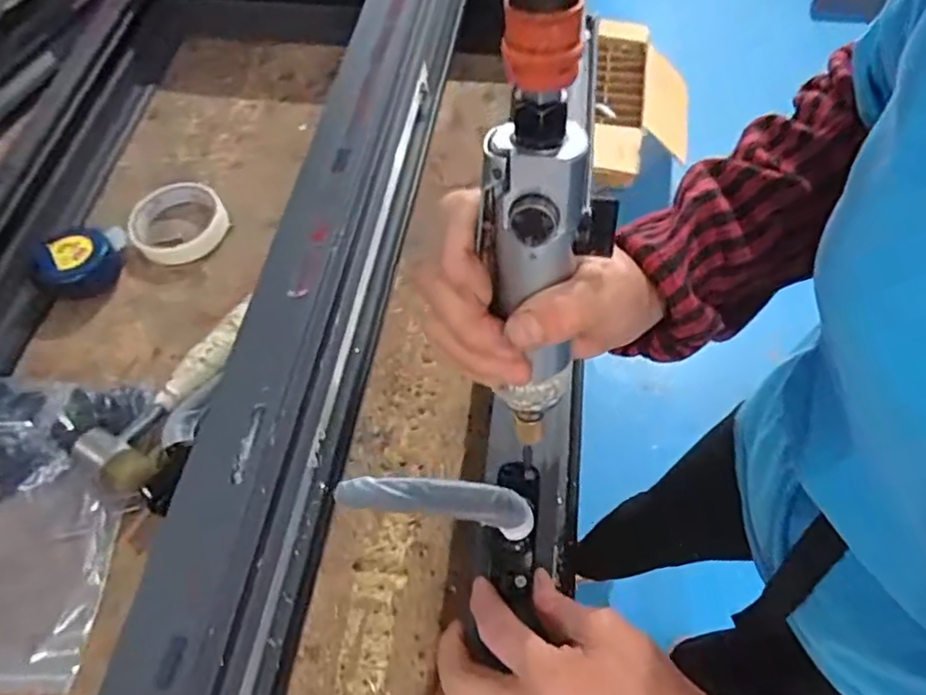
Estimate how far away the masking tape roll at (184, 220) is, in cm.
60.1
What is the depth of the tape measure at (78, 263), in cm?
56.6
